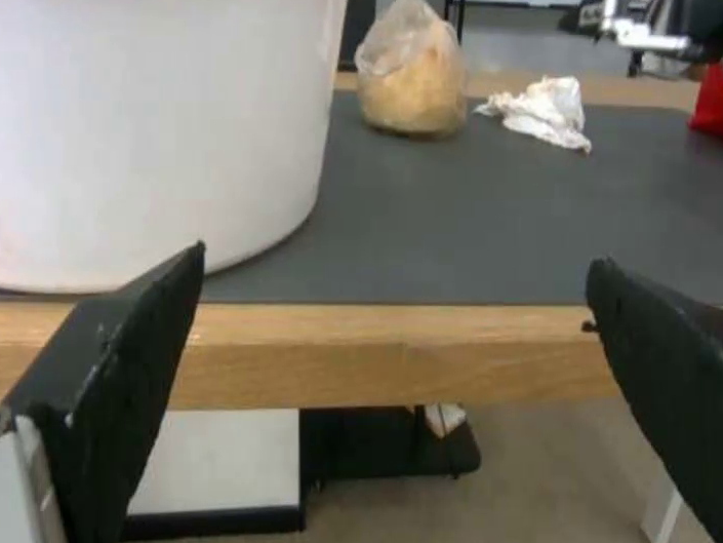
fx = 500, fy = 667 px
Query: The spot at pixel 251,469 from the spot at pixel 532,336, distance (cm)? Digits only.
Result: 99.8
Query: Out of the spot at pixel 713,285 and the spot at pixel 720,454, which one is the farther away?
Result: spot at pixel 713,285
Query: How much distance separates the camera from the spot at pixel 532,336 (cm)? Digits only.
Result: 18.8
